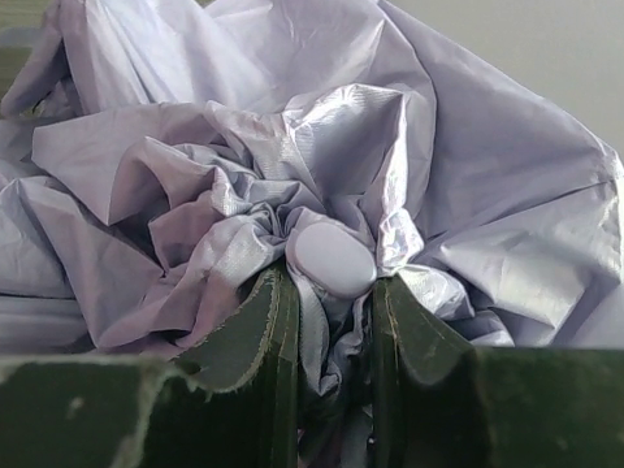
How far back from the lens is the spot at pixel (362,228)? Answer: 13.4 centimetres
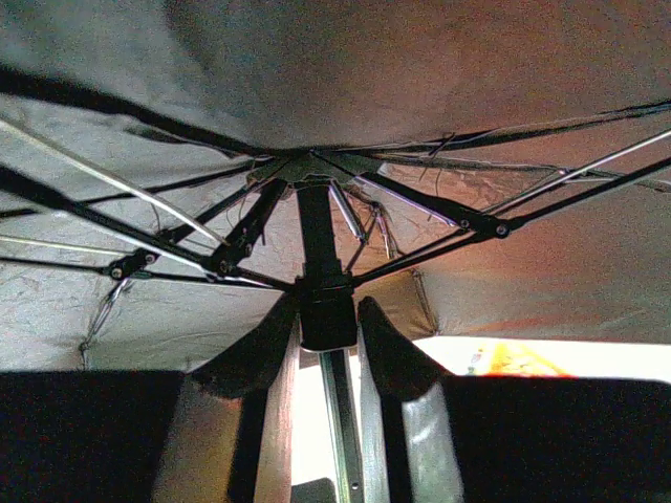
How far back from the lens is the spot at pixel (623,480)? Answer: 3.0 centimetres
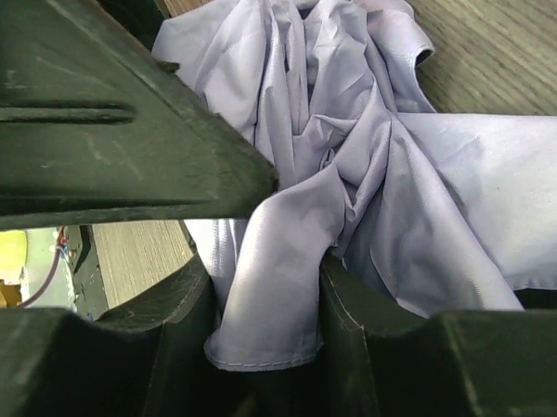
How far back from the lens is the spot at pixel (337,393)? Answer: 8.2 centimetres
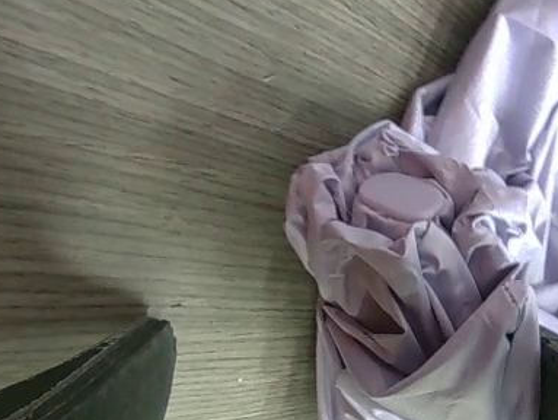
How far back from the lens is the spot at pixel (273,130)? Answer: 16.4 centimetres
